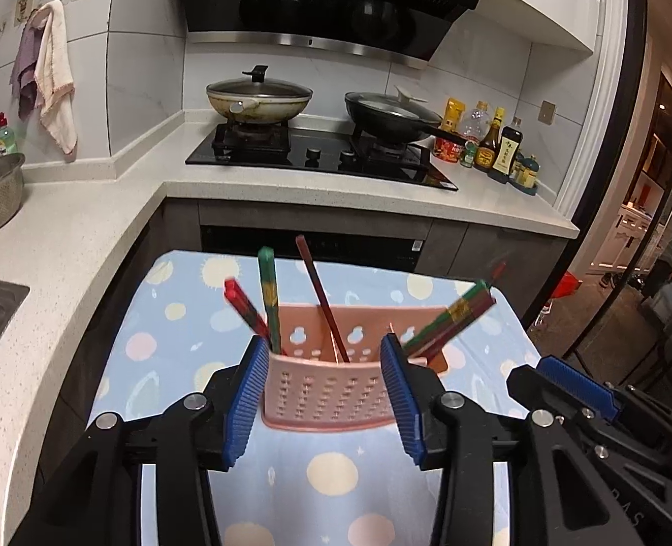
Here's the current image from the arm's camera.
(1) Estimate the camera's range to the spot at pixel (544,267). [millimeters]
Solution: 986
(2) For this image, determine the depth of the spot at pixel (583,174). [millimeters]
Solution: 825
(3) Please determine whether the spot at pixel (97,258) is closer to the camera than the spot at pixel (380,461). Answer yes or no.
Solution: No
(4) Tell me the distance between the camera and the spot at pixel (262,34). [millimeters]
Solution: 814
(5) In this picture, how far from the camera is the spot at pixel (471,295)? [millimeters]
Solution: 238
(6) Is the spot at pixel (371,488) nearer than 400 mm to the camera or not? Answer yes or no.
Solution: Yes
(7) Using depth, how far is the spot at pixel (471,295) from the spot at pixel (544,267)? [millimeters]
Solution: 1008
